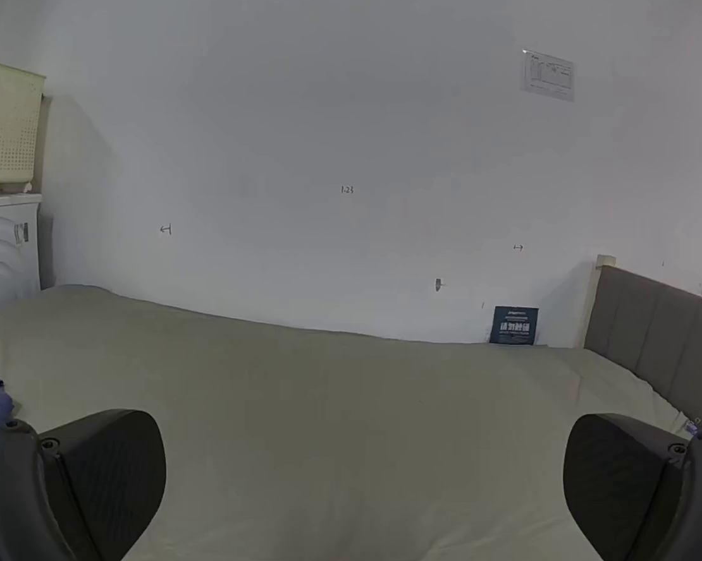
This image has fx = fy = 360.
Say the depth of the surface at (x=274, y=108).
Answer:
109.7 cm
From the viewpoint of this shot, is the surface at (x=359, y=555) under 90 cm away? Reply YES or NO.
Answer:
YES
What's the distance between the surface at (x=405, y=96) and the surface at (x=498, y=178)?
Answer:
42.1 cm
